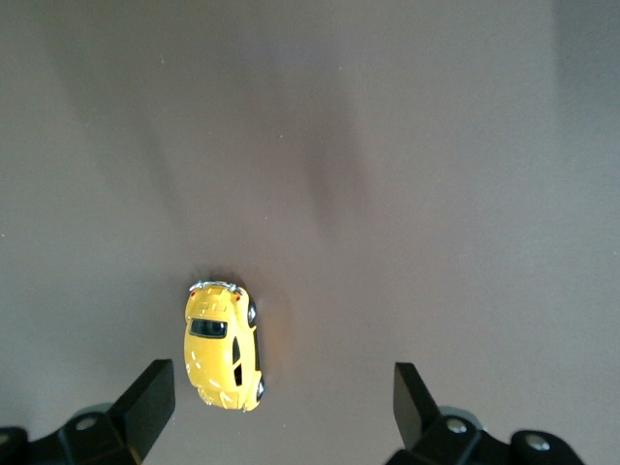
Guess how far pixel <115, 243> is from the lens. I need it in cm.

27.0

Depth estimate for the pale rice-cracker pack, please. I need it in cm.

no pale rice-cracker pack visible

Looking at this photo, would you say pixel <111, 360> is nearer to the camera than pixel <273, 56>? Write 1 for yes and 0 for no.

0

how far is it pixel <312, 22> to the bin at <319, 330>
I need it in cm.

not in this picture

